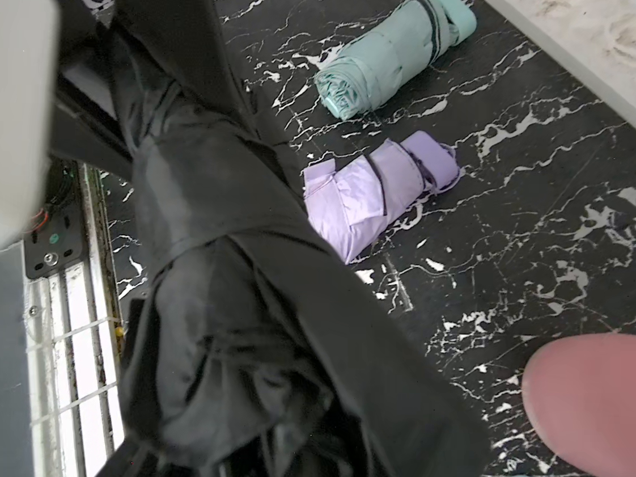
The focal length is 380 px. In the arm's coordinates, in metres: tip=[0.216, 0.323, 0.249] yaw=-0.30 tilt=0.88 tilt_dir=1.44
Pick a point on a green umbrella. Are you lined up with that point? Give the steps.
Green umbrella: at (391, 55)
Where the gripper would land if it went straight down: (336, 400)
Offset right in the picture ≈ 0.066 m
Offset up in the picture ≈ 0.266 m
Picture right, in the arm's axes = (cos(yaw), sin(yaw)) = (cos(-0.30), sin(-0.30)) = (0.955, -0.296)
Picture up, in the arm's axes = (-sin(yaw), cos(yaw)) = (0.296, 0.955)
Move = offset right × picture right + offset up × picture up = 0.066 × (0.955, -0.296) + 0.266 × (0.296, 0.955) = (0.142, 0.234) m
Goal = tip + move = (0.216, 0.323) + (0.142, 0.234) = (0.358, 0.557) m
Distance to move = √(0.142² + 0.234²) = 0.274 m
Lined up (within 0.02 m)? 0.274 ≥ 0.02, so no
